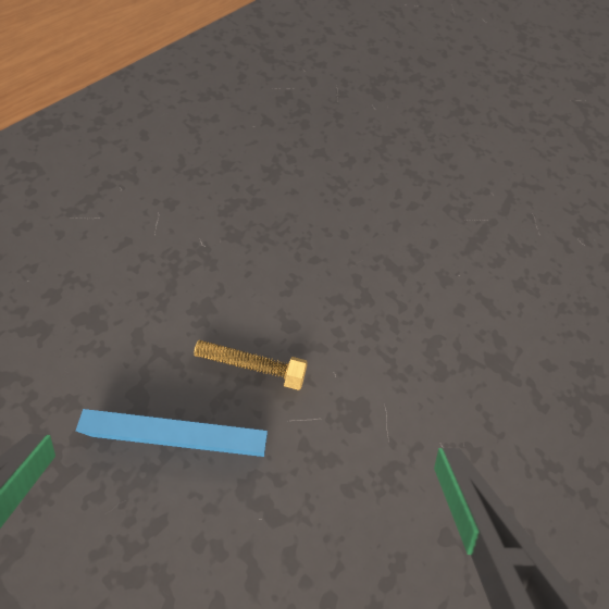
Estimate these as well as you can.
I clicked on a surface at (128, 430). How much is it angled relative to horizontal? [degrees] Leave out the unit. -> 1
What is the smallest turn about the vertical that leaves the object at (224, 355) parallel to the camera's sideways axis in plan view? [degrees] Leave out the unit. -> 13
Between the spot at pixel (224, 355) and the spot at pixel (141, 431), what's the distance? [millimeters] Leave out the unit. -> 45
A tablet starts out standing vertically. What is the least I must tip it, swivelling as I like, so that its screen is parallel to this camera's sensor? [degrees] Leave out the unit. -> 64
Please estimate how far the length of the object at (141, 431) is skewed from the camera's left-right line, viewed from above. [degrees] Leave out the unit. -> 6
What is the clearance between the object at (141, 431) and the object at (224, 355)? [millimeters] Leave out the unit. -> 22
